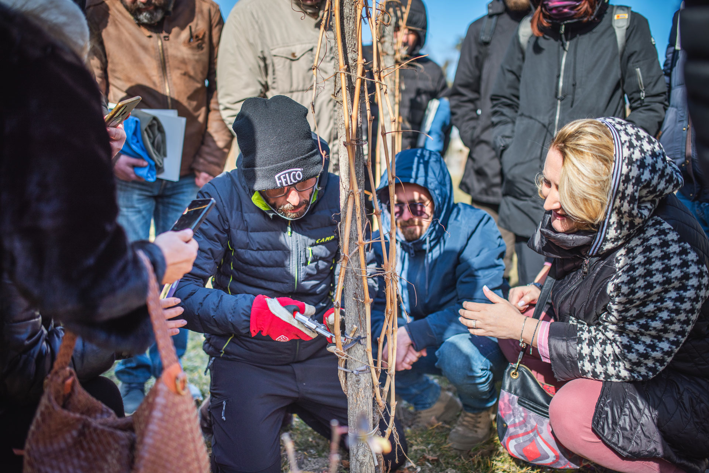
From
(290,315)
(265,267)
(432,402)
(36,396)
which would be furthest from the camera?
(432,402)

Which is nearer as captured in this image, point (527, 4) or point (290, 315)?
point (290, 315)

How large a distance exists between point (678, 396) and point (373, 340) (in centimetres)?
137

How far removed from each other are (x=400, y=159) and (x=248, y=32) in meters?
1.30

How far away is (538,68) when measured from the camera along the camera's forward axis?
9.47 feet

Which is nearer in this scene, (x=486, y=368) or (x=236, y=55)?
(x=486, y=368)

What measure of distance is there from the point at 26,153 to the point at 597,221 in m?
1.82

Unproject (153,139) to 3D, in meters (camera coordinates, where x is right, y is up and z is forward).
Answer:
(-1.20, 0.58, 2.79)

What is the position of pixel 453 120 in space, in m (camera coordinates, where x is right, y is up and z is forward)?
(0.75, 0.88, 3.55)

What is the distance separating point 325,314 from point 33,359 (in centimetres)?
102

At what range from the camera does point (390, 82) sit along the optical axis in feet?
10.2

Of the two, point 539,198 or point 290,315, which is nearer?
point 290,315

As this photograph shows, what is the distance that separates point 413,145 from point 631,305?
2346 millimetres

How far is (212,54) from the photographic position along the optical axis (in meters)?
3.20

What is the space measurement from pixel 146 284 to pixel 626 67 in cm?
293

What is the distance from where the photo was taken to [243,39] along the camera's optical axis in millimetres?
2980

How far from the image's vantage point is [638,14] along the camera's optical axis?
2.77 m

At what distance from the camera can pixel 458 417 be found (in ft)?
8.49

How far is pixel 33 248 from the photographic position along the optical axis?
3.12 feet

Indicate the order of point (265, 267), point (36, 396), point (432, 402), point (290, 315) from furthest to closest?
point (432, 402) > point (265, 267) > point (290, 315) > point (36, 396)

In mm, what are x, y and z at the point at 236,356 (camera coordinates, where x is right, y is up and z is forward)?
(-538, -551, 2148)

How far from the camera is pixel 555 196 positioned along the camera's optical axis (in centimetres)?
195

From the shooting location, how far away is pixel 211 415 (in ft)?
7.80
